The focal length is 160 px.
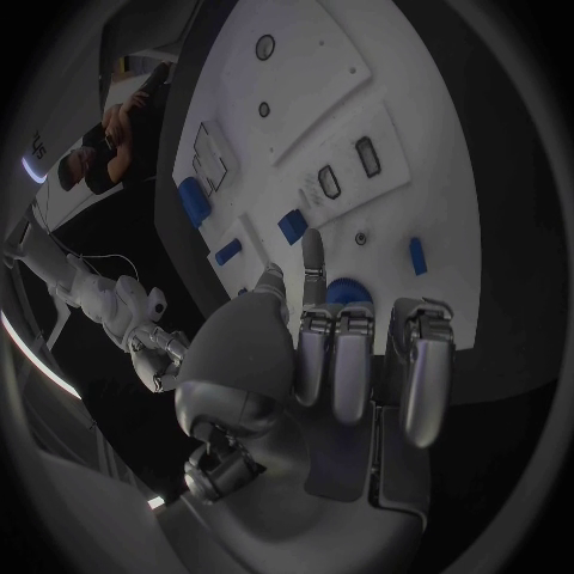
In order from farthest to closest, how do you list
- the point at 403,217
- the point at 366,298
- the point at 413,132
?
the point at 366,298
the point at 403,217
the point at 413,132

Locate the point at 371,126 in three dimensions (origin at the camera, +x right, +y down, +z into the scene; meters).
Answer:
(0.055, -0.088, 0.081)

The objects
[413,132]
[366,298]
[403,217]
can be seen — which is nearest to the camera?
[413,132]

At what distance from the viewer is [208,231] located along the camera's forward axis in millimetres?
264

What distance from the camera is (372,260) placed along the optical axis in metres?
0.140

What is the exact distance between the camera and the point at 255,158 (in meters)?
0.151

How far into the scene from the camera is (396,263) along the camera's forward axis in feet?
0.417

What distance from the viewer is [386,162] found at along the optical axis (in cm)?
8.8

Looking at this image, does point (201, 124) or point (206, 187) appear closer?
point (201, 124)

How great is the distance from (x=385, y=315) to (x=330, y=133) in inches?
5.87

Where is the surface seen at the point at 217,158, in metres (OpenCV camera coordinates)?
(-0.082, -0.118, 0.153)

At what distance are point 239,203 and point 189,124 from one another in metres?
0.138

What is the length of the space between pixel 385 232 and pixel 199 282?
0.450 m

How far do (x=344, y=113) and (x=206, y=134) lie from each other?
0.149m

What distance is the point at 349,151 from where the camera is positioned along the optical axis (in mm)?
98

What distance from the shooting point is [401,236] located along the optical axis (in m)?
0.114

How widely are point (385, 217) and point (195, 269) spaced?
426 mm

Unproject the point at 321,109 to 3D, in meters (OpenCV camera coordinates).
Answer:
(0.023, -0.105, 0.092)

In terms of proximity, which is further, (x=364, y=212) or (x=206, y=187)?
(x=206, y=187)

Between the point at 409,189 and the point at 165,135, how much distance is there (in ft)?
1.280

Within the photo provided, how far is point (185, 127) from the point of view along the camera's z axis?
0.573 feet

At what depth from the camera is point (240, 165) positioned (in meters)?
0.164

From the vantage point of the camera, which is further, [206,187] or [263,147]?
[206,187]
